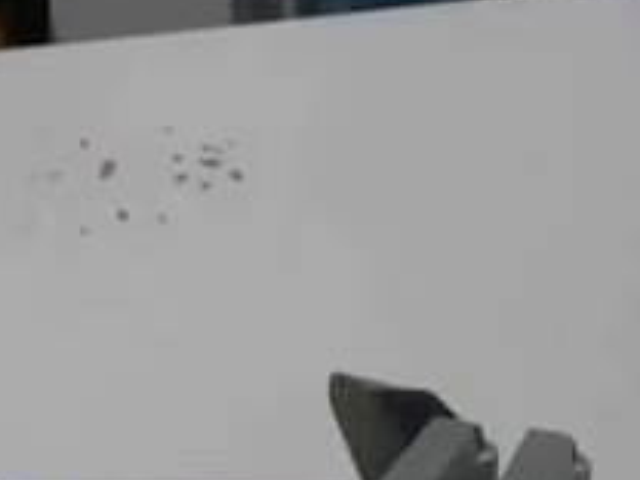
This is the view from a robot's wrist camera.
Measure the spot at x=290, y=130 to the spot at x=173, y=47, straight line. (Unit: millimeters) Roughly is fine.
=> 123
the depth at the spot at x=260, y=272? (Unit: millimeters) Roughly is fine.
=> 466
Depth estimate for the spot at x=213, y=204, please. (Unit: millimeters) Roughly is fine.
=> 505
